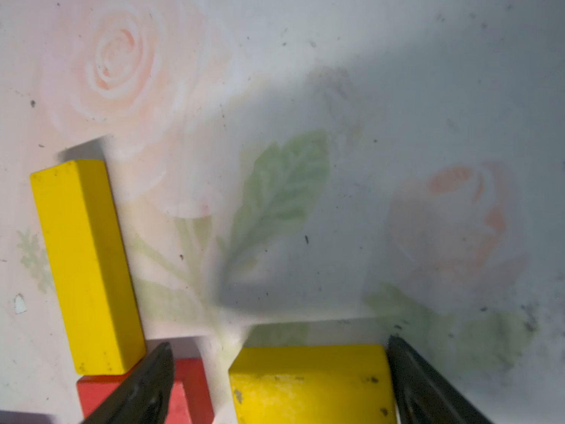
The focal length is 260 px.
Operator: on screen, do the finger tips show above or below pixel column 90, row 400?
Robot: Above.
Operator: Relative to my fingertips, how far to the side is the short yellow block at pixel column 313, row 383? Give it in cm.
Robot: Right by 1.4 centimetres.
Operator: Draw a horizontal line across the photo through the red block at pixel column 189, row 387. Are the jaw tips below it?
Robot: No.
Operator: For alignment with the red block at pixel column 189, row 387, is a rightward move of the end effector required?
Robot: No.
